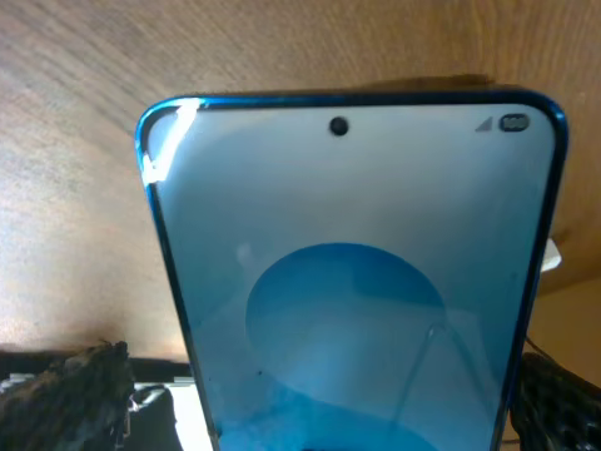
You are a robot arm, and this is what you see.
Would the point at (109,231) be more than 60cm from the camera in this shot?
Answer: No.
Along the viewing direction, how far away is the point at (396,189)?
Answer: 7cm.
Find the depth of the point at (341,206).
Answer: 8cm.
How far off is the point at (173,203) from whoever took this picture?
Answer: 8cm.
what's the gap in depth from the point at (341,253) to the point at (302,416)
Answer: 2cm.
Please report the distance between the lens and the point at (571,48).
Answer: 20cm.
How long would a straight line from the point at (341,253) to the point at (109,231) be?
Answer: 22cm.
